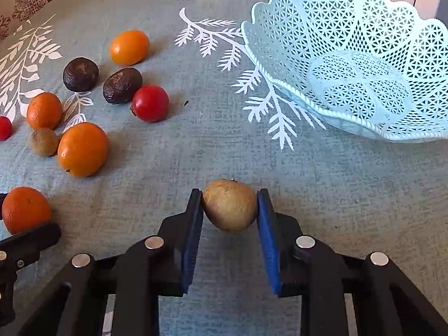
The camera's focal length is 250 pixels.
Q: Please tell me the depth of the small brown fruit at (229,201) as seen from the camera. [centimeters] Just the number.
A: 10.8
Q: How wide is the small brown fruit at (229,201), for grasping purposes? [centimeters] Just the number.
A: 2.5
